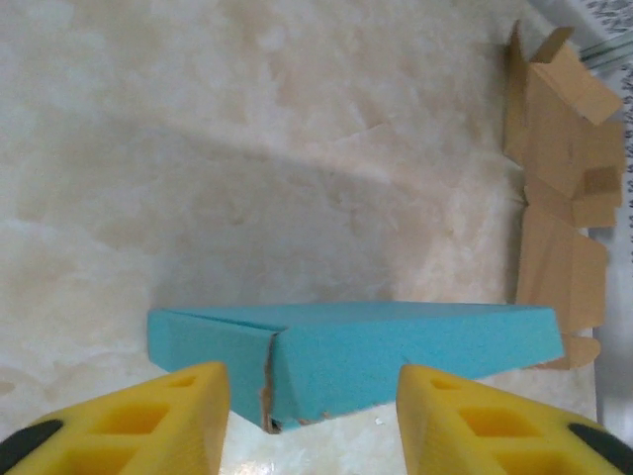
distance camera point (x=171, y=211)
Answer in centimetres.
approximately 22.7 cm
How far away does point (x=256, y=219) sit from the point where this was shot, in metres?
approximately 0.261 m
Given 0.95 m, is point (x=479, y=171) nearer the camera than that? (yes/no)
yes
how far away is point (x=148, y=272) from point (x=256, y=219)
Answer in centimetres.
approximately 7.7 cm
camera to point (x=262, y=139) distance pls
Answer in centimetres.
approximately 26.7 cm
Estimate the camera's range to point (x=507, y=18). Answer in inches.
approximately 19.7 in
